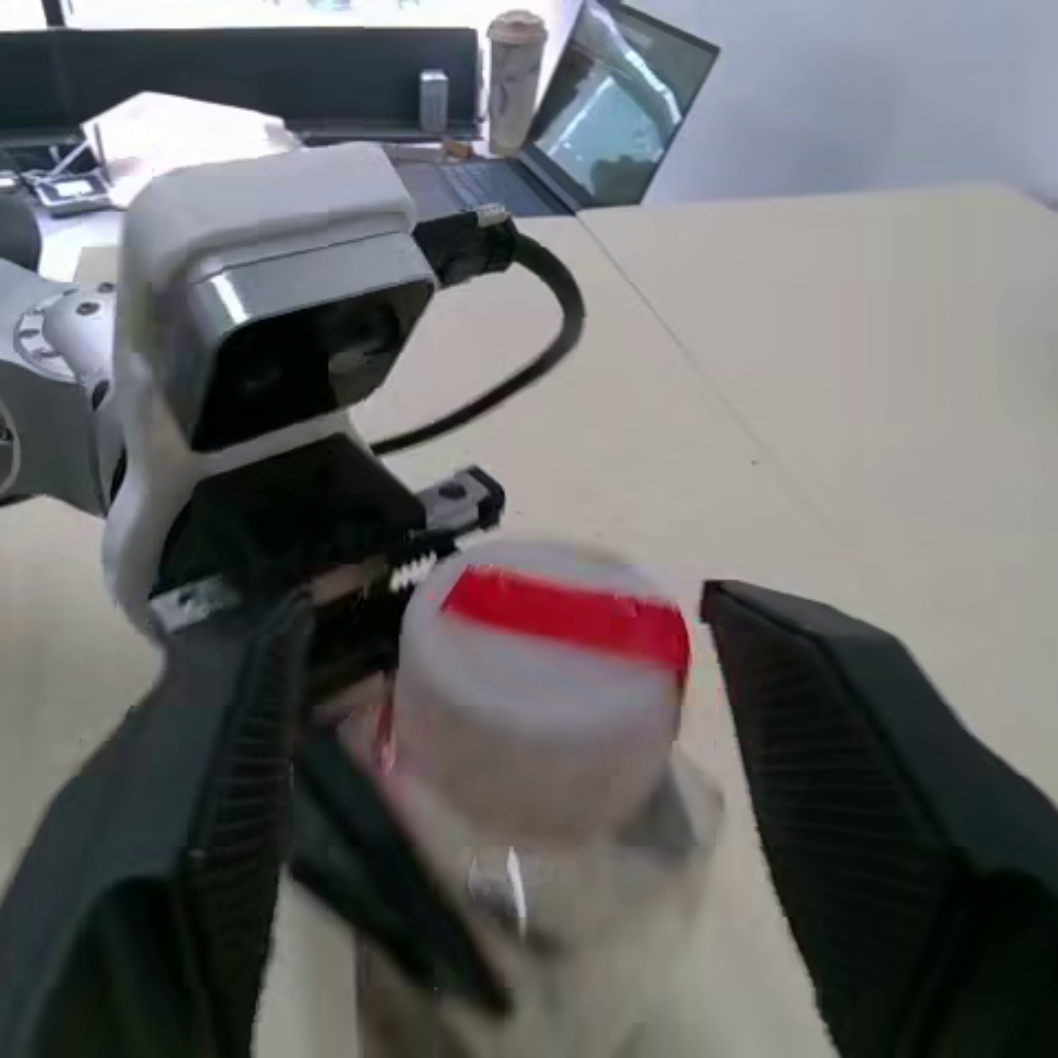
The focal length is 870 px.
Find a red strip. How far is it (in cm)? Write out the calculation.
Pixel: (638, 629)
Edges: (458, 577), (688, 648)
Apparent size = √((688 − 458)² + (648 − 577)²) = 241 px
Real size ≈ 3.1 cm
Distance = focal length × real size / apparent size = 870 × 3.1 / 241 = 11.2 cm
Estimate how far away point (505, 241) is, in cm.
16.5
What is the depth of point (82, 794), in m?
0.066
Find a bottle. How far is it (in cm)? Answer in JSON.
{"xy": [534, 781], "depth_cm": 10.3}
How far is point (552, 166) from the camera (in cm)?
107.2
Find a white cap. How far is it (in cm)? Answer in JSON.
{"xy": [545, 737], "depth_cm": 10.1}
